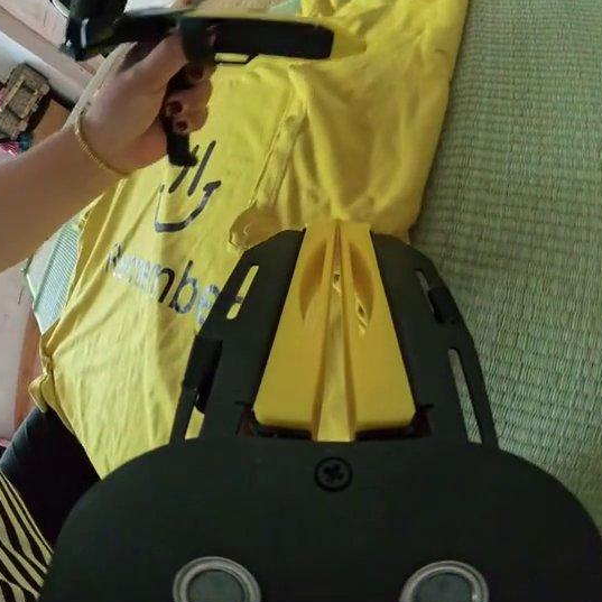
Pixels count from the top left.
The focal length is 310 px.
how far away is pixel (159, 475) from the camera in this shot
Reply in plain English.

Roughly 52 millimeters.

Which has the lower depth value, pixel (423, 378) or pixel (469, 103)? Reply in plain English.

Pixel (423, 378) is closest.

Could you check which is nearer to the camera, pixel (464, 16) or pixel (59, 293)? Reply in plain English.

Pixel (464, 16) is nearer.

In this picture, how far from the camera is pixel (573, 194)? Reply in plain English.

151 millimeters from the camera.

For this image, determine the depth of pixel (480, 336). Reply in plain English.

I'd say 179 millimeters.

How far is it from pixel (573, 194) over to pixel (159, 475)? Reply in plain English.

Estimated: 248 millimeters.

